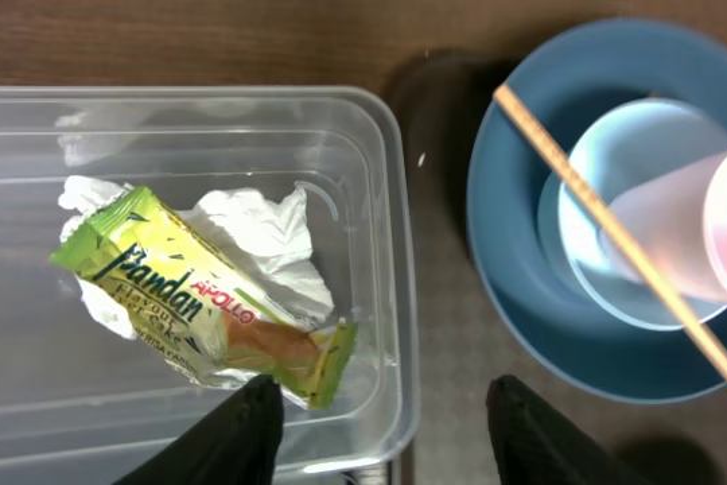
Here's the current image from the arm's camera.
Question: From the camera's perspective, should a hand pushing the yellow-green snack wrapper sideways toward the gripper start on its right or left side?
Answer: left

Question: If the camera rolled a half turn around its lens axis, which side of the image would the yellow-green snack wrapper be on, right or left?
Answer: right

